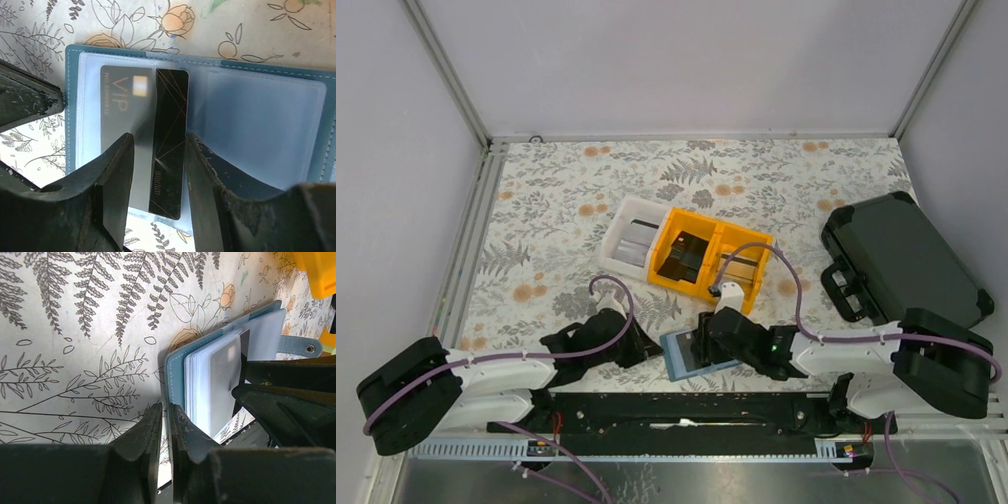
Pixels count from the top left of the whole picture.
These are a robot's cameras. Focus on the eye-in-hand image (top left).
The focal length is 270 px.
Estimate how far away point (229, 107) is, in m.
0.133
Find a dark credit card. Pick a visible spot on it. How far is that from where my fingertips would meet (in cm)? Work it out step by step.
Where the fingertips would meet: pixel (158, 139), depth: about 14.9 cm
Dark credit card: pixel (171, 140), depth: about 14.6 cm
Forward = object depth - fingertip depth = 14.6 - 14.9 = -0.3 cm
Right of the fingertips: about 0.7 cm
Down from the fingertips: about 0.0 cm
Total distance = sqrt(forward^2 + right^2 + down^2) = sqrt((-0.3)^2 + 0.7^2 + 0.0^2) = 0.8 cm
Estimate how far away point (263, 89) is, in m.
0.125
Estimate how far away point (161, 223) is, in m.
0.173
